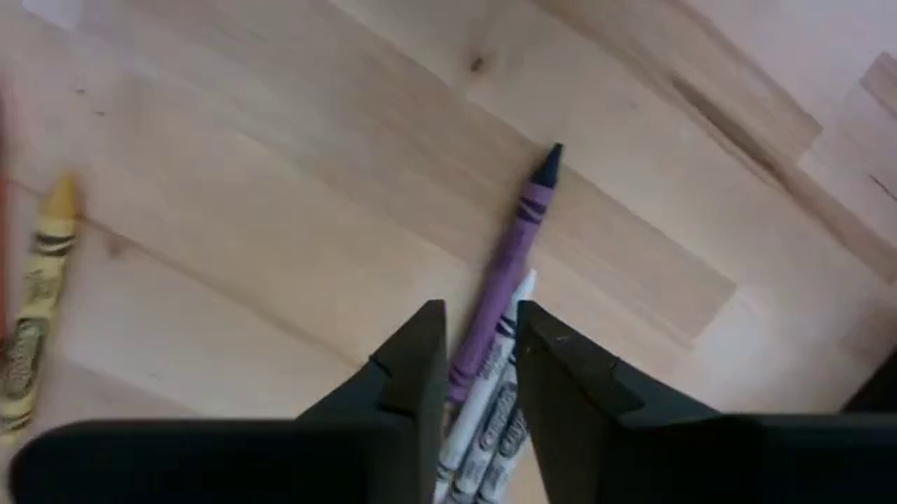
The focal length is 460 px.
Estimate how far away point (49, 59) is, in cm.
11.8
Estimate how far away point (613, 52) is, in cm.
13.7
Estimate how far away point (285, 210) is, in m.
0.138
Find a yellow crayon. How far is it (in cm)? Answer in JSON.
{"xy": [34, 303], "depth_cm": 13.2}
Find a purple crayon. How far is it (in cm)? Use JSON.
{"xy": [508, 259], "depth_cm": 14.7}
